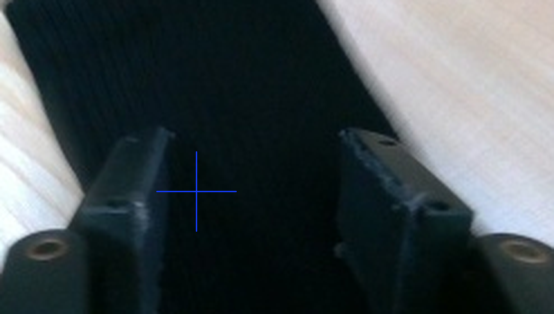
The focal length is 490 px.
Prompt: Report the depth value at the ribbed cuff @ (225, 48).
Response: 10.3 centimetres

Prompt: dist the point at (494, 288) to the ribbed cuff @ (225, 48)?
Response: 6.6 centimetres

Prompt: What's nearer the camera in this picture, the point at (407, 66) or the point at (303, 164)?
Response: The point at (303, 164)

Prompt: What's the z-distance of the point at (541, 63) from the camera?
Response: 13.3 centimetres

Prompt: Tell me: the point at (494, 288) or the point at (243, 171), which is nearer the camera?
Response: The point at (494, 288)

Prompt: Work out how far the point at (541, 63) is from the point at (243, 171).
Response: 8.5 centimetres

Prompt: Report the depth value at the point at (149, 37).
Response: 10.2 centimetres

